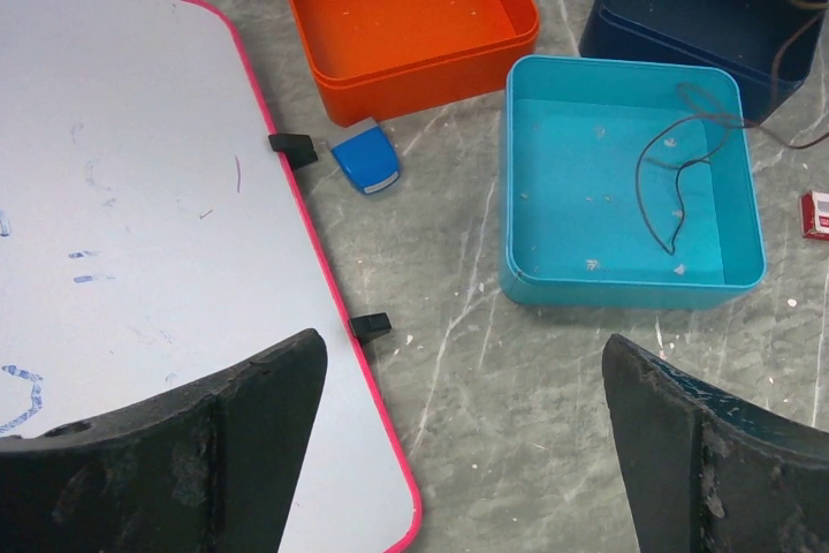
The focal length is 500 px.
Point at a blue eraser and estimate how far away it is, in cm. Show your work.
Pixel: (364, 154)
Edges: (347, 128), (386, 187)
Apparent size = sqrt((386 - 347)^2 + (187 - 128)^2) = 71 px
Real size ≈ 5.6 cm
Depth = focal length * real size / apparent size = 500 * 5.6 / 71 = 39.4 cm
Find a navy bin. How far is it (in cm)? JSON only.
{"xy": [727, 35], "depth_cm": 47.3}
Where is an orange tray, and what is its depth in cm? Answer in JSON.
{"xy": [453, 66], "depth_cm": 38.5}
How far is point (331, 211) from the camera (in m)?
0.393
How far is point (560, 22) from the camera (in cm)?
46.4
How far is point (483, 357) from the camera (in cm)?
37.0
